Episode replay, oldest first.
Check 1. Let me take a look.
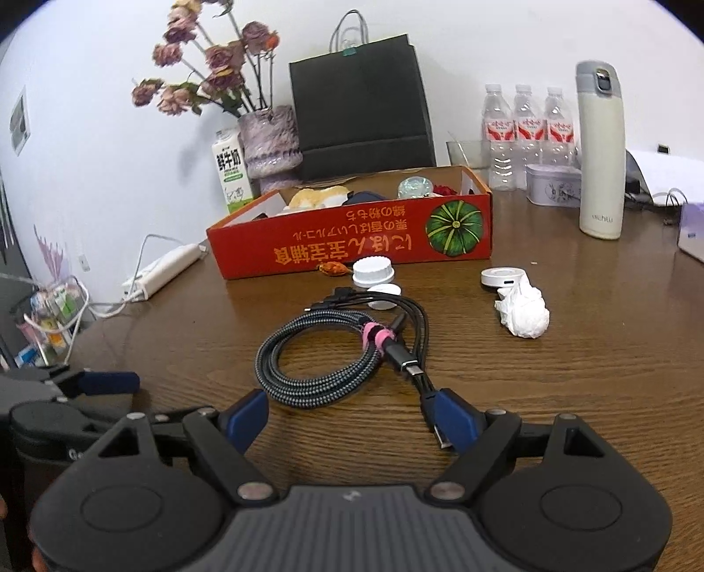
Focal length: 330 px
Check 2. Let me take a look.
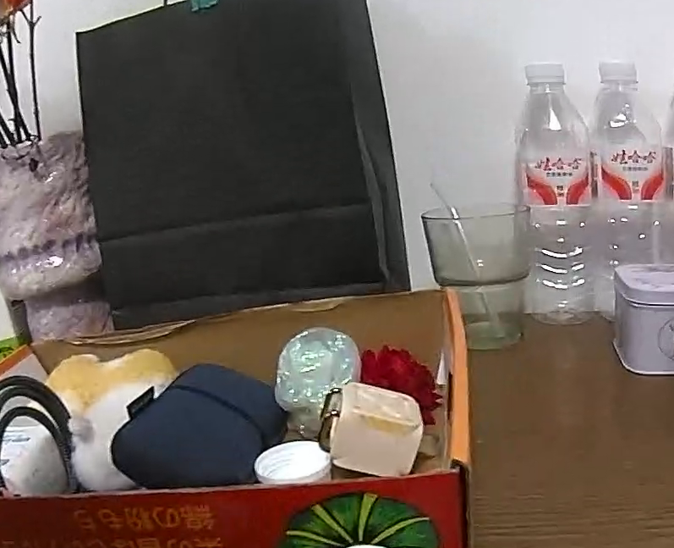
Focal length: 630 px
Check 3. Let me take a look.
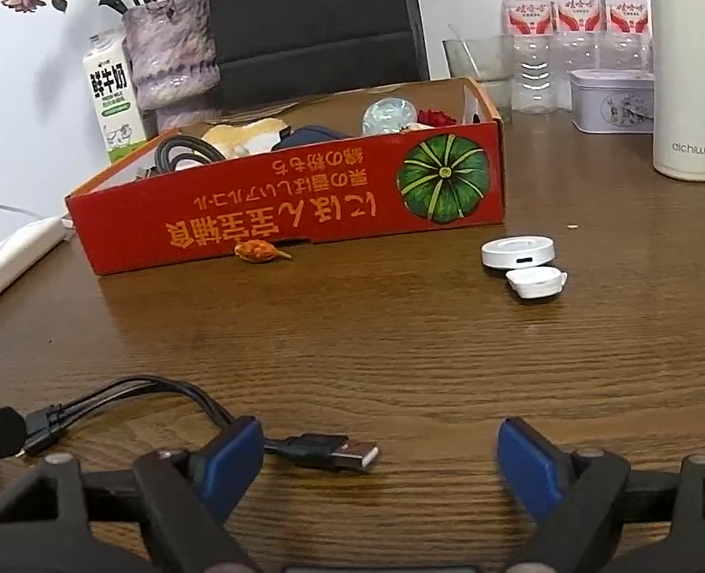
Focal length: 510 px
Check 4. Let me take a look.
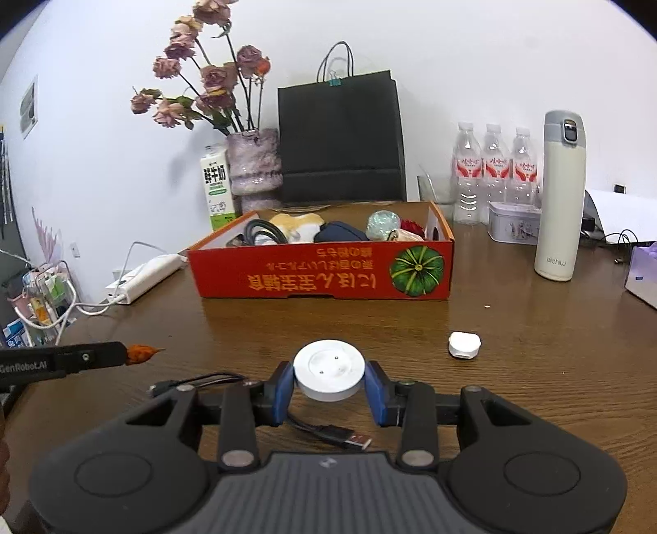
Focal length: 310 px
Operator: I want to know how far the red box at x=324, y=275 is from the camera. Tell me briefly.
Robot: 33.9 centimetres, roughly.
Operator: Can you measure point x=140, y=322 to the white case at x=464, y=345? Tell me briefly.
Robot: Close to 38.4 centimetres.
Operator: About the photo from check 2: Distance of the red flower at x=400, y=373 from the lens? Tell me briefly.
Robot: I'd estimate 36.4 centimetres.
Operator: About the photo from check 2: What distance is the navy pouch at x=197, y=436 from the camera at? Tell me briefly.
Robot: The navy pouch at x=197, y=436 sits about 30.1 centimetres away.
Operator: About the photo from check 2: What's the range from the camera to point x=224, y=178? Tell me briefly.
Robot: About 49.7 centimetres from the camera.
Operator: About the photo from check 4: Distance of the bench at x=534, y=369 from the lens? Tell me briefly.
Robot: The depth is 21.0 centimetres.
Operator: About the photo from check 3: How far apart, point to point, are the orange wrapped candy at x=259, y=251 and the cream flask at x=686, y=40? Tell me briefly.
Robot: About 35.2 centimetres.
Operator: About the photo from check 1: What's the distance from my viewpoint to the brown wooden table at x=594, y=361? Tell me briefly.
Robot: Close to 17.2 centimetres.
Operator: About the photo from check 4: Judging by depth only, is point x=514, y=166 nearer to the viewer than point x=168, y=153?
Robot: yes
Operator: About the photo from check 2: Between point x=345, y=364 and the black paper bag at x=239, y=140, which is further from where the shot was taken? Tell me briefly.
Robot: That's the black paper bag at x=239, y=140.
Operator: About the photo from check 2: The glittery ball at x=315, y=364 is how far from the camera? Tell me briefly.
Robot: Close to 35.6 centimetres.
